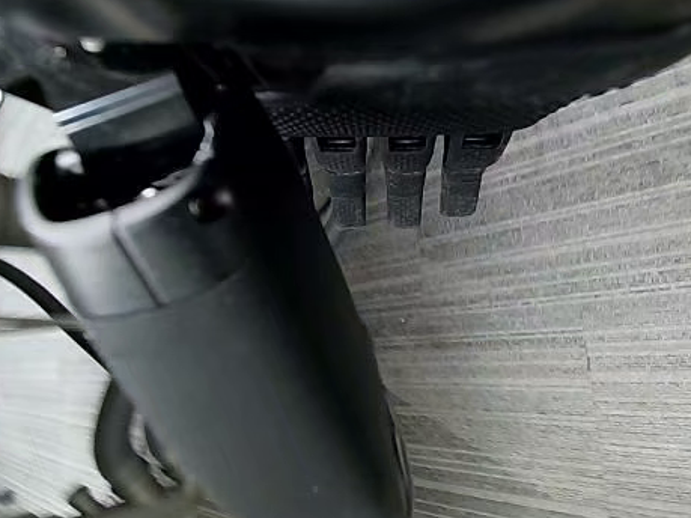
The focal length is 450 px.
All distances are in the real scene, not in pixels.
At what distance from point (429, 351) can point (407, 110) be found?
675 millimetres

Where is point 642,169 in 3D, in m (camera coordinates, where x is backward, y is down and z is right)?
(-0.522, -0.107, 0.353)

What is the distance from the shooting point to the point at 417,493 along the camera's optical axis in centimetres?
71.6

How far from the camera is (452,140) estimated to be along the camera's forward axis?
0.11 m

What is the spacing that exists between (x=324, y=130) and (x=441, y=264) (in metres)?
0.65

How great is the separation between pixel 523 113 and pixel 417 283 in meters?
0.67

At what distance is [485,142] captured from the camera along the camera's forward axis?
11.1cm

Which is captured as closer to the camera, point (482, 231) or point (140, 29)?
point (140, 29)

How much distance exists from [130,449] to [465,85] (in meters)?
0.58

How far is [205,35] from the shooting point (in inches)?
1.91

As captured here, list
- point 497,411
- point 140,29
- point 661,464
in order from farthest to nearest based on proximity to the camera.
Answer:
point 497,411, point 661,464, point 140,29

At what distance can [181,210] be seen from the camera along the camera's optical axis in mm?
46

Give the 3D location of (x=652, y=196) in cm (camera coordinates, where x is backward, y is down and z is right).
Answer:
(-51.3, -7.3, 36.0)

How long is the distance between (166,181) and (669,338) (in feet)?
1.98

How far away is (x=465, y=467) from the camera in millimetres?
662

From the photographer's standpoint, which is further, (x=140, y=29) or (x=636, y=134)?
(x=636, y=134)

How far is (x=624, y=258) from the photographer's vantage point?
0.53m

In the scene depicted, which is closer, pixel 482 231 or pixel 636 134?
pixel 636 134

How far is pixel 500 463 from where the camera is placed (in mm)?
627

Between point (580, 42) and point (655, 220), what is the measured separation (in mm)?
569

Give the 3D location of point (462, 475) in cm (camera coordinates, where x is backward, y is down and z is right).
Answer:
(-66.5, 32.3, 17.5)

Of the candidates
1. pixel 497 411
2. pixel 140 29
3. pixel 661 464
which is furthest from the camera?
pixel 497 411

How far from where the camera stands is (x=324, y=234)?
6.2 cm
